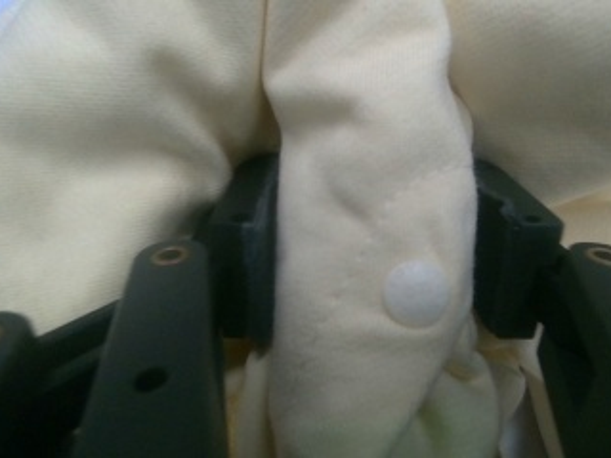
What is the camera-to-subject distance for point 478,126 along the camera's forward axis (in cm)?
7.3

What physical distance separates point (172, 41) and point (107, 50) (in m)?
0.01

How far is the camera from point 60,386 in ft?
0.19

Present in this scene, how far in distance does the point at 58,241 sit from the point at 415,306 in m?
0.06

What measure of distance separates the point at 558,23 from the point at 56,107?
0.08 metres

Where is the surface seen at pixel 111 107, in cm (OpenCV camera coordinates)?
(-3.1, -1.9, 6.9)

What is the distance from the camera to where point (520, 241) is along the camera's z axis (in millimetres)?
61

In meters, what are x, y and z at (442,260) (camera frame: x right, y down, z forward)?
(0.020, 0.005, 0.060)

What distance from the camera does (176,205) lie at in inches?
2.98

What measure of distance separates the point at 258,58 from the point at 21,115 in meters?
0.04

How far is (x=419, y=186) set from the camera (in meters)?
0.06

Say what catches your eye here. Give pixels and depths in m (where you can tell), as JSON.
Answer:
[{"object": "garment", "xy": [363, 191]}, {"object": "white snap button", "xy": [417, 292], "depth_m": 0.060}]

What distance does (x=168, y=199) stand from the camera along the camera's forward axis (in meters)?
0.07

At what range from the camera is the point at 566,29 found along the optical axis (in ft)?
0.20

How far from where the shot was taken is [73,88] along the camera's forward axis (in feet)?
0.22
